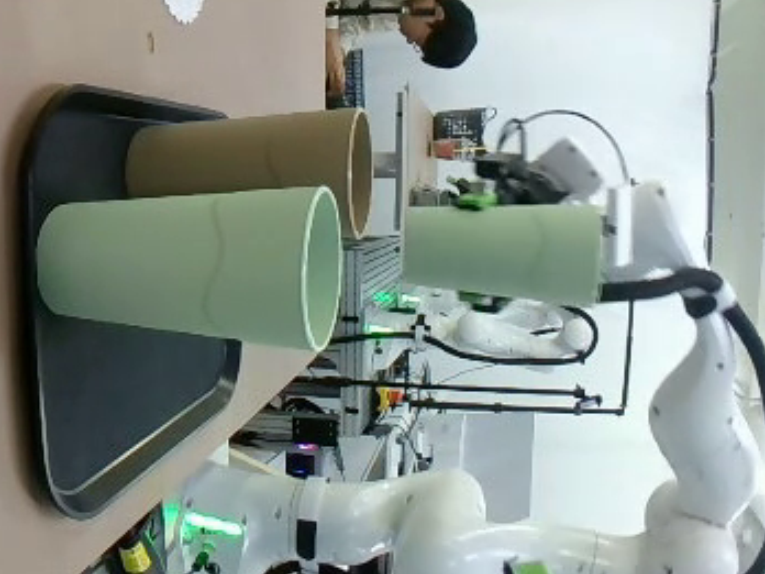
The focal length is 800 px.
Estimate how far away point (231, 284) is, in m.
0.37
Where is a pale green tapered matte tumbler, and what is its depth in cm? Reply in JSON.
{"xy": [242, 267], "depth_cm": 37.0}
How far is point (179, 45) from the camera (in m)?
0.61
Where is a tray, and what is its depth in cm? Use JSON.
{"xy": [115, 392], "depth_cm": 54.0}
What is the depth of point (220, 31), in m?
0.70
